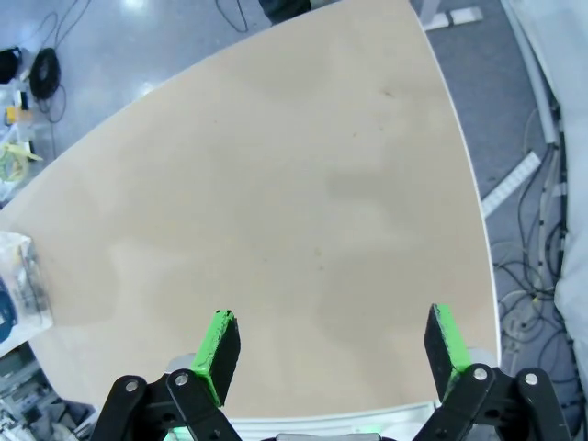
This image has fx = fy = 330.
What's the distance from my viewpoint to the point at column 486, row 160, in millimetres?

1148mm

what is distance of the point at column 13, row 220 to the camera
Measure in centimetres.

58.7cm

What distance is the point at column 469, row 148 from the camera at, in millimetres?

1159mm

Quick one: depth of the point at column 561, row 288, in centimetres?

105.6cm

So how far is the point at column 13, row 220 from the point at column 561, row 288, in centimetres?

189.0cm

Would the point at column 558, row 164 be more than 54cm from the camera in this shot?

Yes

